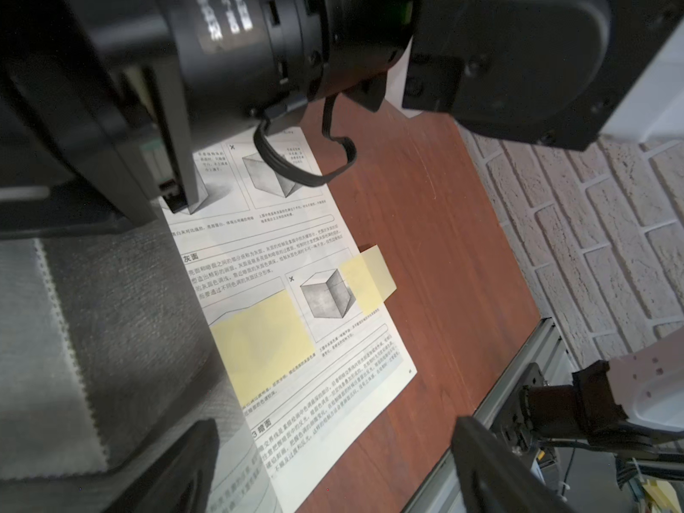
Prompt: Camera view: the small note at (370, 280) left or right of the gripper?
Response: Right.

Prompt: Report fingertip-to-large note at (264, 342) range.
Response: 11.9 cm.

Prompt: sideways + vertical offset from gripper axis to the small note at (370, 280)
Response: 3.1 cm right / 5.8 cm down.

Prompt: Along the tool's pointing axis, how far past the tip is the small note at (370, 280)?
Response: 18.4 cm.

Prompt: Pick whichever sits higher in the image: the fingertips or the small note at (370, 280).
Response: The small note at (370, 280).

